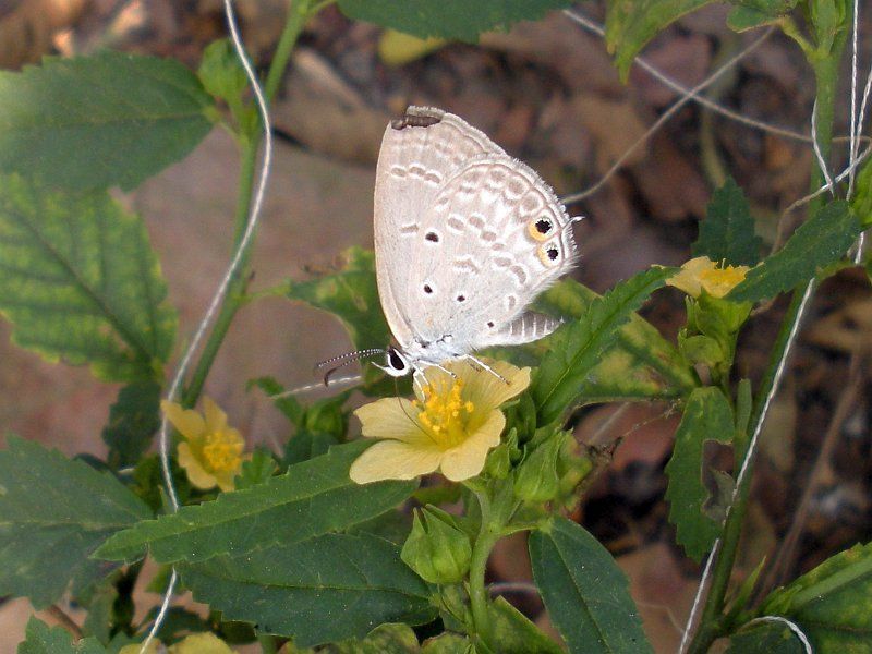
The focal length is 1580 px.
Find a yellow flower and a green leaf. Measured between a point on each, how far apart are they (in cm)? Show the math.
Yellow flower: pixel (438, 424), depth ~ 12.4 cm
Green leaf: pixel (265, 512), depth ~ 11.3 cm
Gap across the image ~ 1.4 cm
Depth gap = 12.4 - 11.3 = 1.1 cm
Distance = sqrt(gap across the image**2 + depth gap**2) = sqrt(1.4**2 + 1.1**2) = 1.8 cm
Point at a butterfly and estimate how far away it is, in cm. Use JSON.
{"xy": [460, 242], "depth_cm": 13.4}
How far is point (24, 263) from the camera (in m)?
0.148
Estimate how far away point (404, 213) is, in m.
0.134
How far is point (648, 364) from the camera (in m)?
0.131
